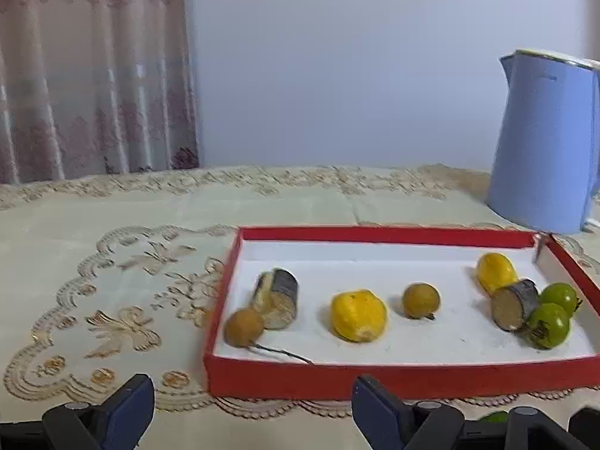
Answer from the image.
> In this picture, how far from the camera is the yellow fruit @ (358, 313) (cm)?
About 30.7 centimeters.
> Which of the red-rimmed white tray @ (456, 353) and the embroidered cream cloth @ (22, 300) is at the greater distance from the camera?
The embroidered cream cloth.
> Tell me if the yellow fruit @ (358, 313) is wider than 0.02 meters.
Yes.
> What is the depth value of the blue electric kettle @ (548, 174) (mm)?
About 459 millimeters.
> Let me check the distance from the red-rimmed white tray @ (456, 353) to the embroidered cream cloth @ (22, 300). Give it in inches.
About 14.9 inches.
